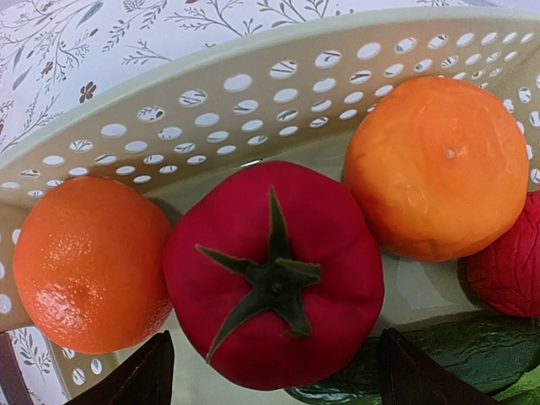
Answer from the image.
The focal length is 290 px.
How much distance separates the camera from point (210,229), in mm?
Approx. 85 millimeters
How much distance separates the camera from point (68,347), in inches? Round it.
Approx. 3 inches
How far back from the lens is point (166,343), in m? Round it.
Approx. 0.09 meters
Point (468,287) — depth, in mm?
Approx. 131 millimeters
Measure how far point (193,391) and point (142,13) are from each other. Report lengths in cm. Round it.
Approx. 26 centimeters
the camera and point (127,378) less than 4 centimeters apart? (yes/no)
No
